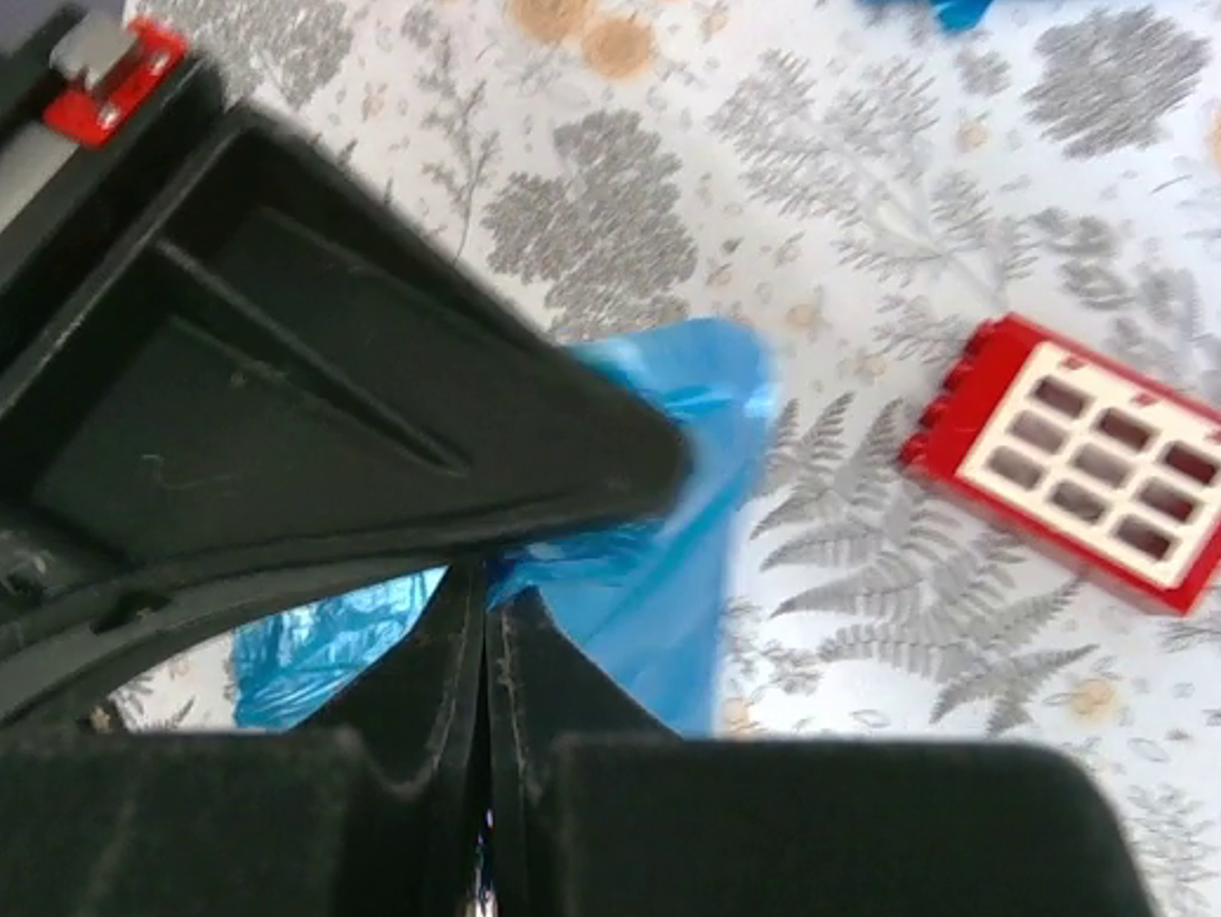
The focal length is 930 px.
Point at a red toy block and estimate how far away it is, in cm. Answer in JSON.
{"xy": [1057, 439], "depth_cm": 31.1}
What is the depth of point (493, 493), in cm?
12.6
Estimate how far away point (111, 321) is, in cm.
11.2
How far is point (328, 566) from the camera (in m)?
0.115
